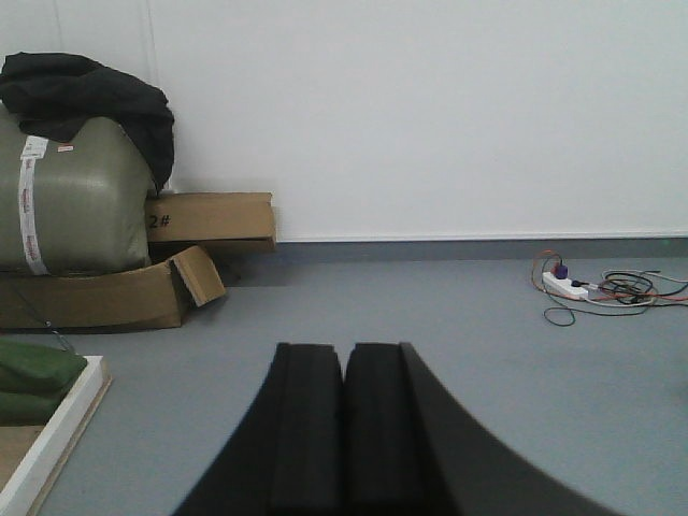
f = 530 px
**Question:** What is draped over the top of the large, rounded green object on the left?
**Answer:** A black cloth

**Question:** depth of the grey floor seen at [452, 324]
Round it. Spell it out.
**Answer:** one hundred ninety-three centimetres

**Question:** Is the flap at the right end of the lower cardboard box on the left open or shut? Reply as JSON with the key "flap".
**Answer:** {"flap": "open"}

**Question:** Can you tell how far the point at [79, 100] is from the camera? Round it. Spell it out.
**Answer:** one hundred eighty-five centimetres

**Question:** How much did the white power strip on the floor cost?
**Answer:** The photo doesn't show what the power strip cost, so I can't tell.

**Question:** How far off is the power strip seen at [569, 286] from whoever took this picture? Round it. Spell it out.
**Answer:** two hundred fifteen centimetres

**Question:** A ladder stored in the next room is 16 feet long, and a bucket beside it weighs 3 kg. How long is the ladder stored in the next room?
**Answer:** The ladder is 16 feet long.

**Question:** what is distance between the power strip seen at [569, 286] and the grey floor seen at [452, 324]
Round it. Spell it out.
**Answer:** fifty-seven centimetres

